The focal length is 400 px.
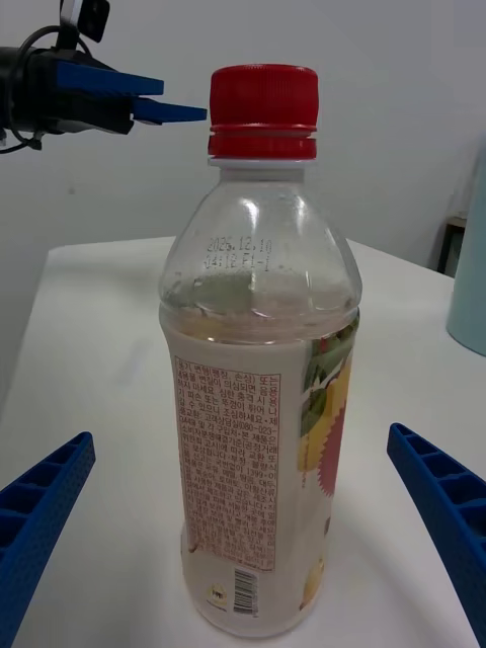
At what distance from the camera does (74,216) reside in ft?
4.096

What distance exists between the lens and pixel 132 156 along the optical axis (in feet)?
4.042

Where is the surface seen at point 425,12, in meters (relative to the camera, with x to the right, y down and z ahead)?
(0.655, -1.106, 1.381)

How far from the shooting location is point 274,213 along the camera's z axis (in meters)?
0.109

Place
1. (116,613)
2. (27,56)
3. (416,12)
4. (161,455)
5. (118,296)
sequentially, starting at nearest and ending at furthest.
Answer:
(116,613) → (161,455) → (27,56) → (118,296) → (416,12)

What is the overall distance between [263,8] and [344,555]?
4.853ft

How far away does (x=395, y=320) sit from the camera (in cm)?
46.4

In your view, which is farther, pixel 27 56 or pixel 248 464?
pixel 27 56

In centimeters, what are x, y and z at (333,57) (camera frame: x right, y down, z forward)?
(32.1, -91.8, 133.4)

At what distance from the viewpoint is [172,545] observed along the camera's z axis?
20.4 cm

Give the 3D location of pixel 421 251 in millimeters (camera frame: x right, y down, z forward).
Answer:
(841, -350, 1823)

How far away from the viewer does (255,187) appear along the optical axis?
0.364 ft

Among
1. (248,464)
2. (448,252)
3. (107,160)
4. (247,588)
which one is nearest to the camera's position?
(248,464)

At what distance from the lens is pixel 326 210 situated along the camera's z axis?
5.152ft

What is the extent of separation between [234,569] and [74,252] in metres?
0.719

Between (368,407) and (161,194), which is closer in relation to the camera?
(368,407)

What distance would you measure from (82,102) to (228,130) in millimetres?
393

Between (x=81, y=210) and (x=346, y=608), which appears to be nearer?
(x=346, y=608)

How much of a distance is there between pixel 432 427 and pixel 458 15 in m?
1.780

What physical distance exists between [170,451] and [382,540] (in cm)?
13.9

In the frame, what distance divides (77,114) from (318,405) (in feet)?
1.415

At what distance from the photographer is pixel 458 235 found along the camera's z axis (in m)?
1.832

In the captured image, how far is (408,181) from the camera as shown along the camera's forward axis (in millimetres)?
1644
